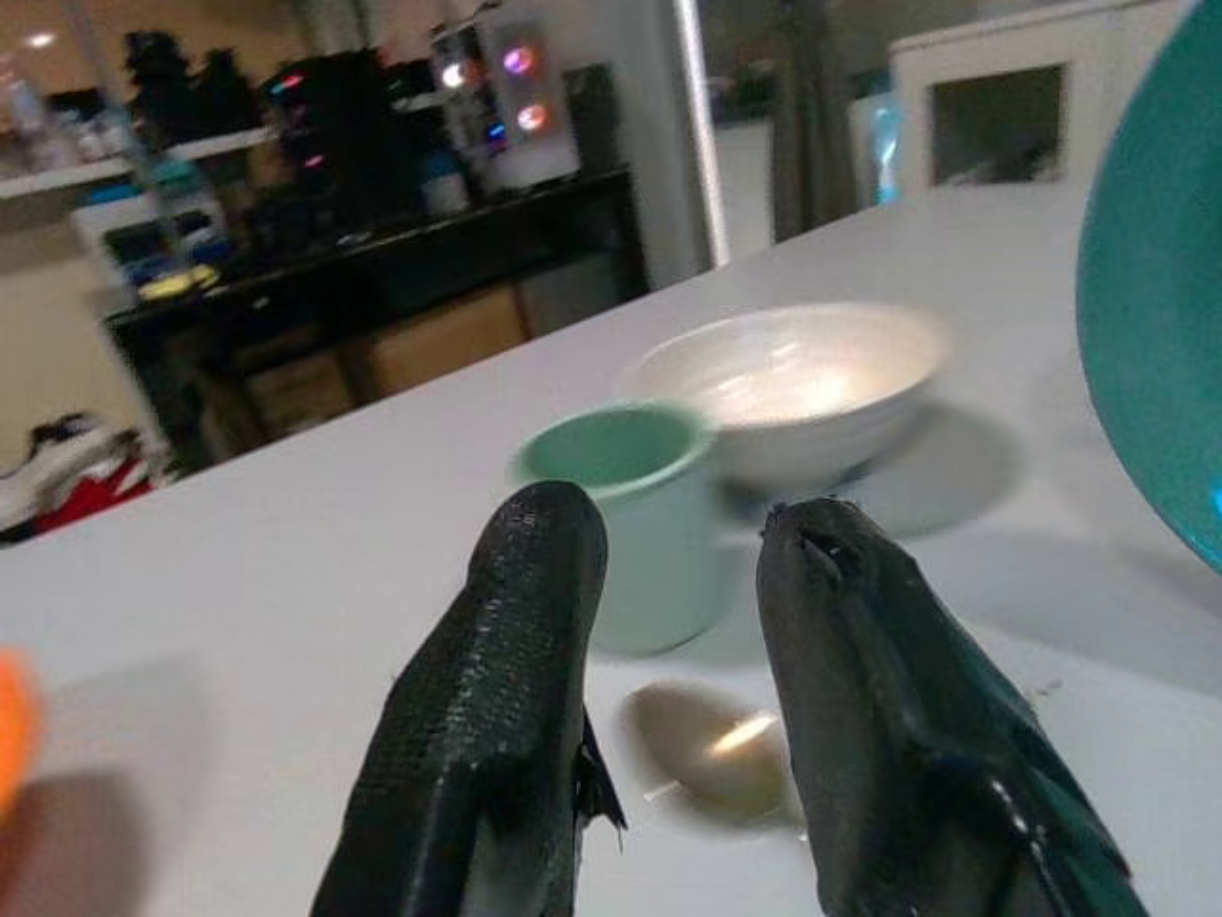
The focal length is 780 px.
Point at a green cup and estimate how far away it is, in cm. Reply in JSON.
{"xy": [631, 507], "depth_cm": 28.3}
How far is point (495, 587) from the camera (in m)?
0.07
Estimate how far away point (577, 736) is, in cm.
6.9
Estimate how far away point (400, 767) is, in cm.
5.9
